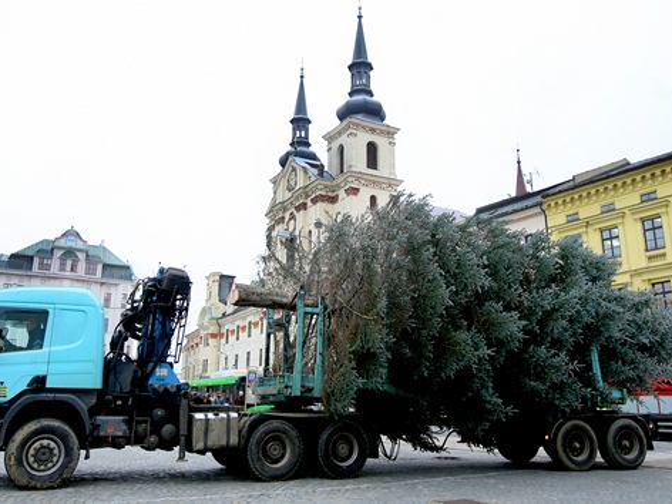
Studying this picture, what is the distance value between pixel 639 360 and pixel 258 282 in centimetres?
861

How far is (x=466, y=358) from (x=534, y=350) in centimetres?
197

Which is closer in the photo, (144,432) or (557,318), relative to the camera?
(144,432)

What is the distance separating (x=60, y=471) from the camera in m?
9.07

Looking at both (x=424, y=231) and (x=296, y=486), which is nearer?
(x=296, y=486)

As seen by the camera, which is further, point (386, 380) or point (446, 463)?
point (446, 463)

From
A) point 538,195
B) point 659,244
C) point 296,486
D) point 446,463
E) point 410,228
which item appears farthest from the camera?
point 538,195

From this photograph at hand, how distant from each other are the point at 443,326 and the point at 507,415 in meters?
2.50

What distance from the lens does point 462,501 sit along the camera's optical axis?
852 cm

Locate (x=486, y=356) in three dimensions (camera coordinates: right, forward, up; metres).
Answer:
(2.81, 11.34, -1.96)

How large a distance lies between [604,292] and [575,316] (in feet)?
3.78

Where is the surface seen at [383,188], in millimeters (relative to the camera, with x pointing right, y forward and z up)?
(4490, 56716, 5998)

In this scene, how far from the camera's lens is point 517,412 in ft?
40.7

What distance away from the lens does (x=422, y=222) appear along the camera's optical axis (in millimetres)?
12047

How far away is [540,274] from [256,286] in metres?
6.10

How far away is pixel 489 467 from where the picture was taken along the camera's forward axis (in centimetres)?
1316

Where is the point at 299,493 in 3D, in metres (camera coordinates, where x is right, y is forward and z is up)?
(-0.56, 9.11, -3.69)

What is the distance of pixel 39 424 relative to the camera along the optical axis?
9.14 m

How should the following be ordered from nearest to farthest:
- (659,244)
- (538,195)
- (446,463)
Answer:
(446,463) < (659,244) < (538,195)

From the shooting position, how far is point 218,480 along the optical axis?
10498 mm

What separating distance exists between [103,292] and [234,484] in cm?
6770

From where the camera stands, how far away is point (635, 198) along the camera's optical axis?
2851cm

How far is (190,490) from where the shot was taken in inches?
363
